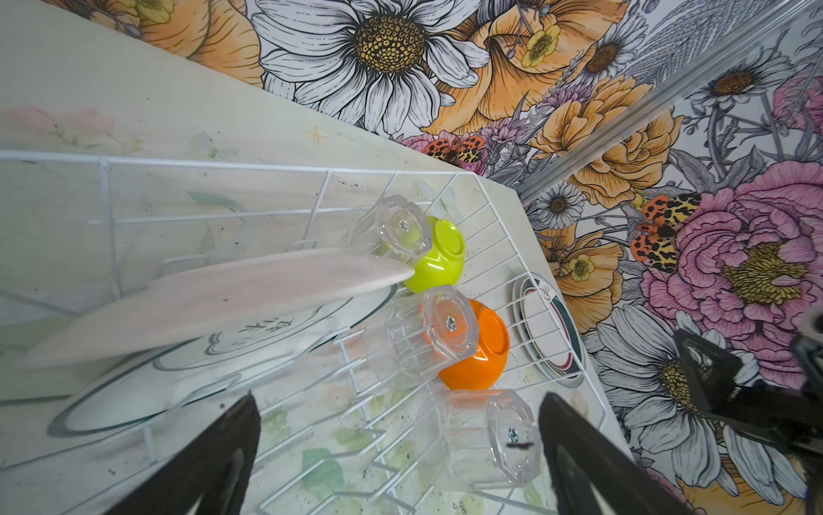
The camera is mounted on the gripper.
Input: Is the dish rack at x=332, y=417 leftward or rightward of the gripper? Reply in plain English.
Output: With respect to the fingers, the dish rack at x=332, y=417 is located on the left.
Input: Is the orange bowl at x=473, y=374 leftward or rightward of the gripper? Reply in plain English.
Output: With respect to the fingers, the orange bowl at x=473, y=374 is located on the right.
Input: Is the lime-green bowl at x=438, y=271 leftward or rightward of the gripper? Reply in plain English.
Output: With respect to the fingers, the lime-green bowl at x=438, y=271 is located on the right.
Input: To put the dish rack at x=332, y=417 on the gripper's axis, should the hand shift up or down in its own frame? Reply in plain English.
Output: In the gripper's own frame, the vertical direction toward the dish rack at x=332, y=417 is down.
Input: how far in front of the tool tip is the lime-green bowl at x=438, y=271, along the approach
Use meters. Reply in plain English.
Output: Along where the gripper points, the separation between its tips and the lime-green bowl at x=438, y=271 is 0.241 meters.
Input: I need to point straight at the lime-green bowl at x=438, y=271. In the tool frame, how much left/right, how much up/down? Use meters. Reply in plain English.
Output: To line the gripper up with the lime-green bowl at x=438, y=271 in its own frame, it should move 0.049 meters right and 0.093 meters down.
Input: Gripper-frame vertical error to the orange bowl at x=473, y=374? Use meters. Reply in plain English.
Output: The gripper's vertical error to the orange bowl at x=473, y=374, expressed in its own frame, is 0.171 meters down.
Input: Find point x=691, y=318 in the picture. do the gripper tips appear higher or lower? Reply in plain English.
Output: In the picture, the gripper tips appear lower than point x=691, y=318.
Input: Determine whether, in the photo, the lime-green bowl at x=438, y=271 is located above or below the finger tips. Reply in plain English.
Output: In the photo, the lime-green bowl at x=438, y=271 is above the finger tips.
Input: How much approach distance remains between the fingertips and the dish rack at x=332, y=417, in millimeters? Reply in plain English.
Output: Along where the gripper points, the separation between its tips and the dish rack at x=332, y=417 is 115 millimeters.
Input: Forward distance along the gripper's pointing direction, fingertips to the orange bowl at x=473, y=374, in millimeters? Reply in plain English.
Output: To be level with the orange bowl at x=473, y=374, the gripper must still advance 164 millimeters.
